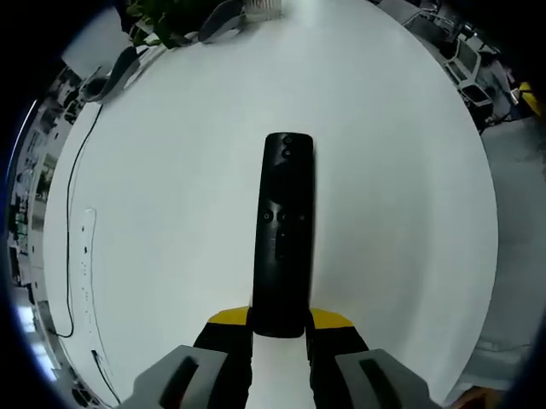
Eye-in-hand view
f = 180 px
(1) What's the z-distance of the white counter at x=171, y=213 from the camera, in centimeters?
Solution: I'd say 13.7 centimeters.
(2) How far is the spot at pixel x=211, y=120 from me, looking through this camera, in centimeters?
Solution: Around 14.9 centimeters.
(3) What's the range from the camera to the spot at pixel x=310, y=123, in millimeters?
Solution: Depth: 143 millimeters.
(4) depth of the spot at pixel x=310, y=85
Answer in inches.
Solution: Maybe 5.9 inches.
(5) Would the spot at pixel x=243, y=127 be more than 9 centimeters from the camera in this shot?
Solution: Yep.
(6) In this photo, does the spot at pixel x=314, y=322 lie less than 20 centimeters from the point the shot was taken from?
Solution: Yep.
